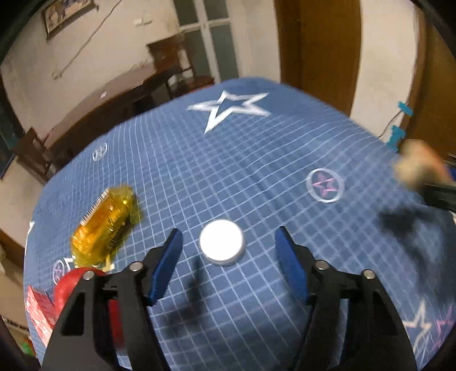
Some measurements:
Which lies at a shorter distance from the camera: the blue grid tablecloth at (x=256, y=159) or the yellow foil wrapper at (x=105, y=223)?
The yellow foil wrapper
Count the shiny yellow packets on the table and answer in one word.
One
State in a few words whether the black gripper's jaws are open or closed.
open
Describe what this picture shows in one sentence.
A black gripper reaches over a table with a patterned blue cloth, with a small white round object between its jaws and a shiny yellow packet and something red to the left.
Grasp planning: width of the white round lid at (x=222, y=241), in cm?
3.8 cm
